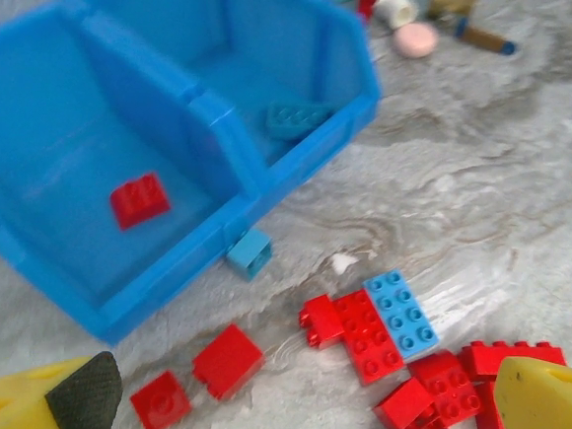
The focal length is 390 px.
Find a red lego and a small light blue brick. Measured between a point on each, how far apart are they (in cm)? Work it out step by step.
Red lego: at (230, 360), depth ~ 26.1 cm
Small light blue brick: at (407, 325), depth ~ 28.7 cm
Difference in the image plane ~ 12.8 cm
Depth difference = 28.7 - 26.1 = 2.6 cm
Straight-line distance = sqrt(difference in the image plane**2 + depth difference**2) = sqrt(12.8**2 + 2.6**2) = 13.1 cm
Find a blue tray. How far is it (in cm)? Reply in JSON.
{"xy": [107, 90], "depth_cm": 37.1}
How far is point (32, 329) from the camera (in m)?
0.300
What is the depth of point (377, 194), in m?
0.366
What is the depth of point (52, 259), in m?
0.305
